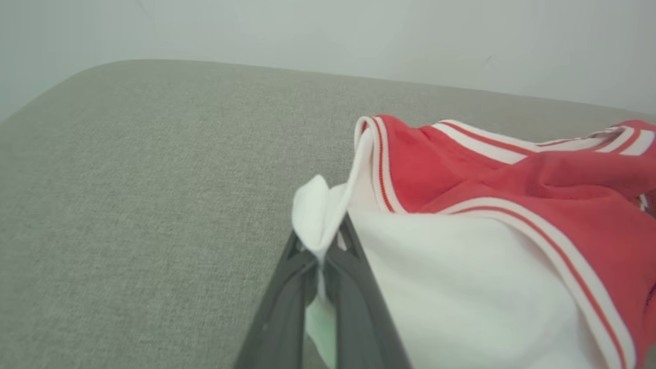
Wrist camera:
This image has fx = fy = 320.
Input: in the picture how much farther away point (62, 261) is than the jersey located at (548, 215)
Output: 4.2 cm
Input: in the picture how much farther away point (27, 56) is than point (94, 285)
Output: 38.6 cm
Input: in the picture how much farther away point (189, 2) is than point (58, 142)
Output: 26.1 cm
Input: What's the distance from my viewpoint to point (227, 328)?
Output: 14.8 cm
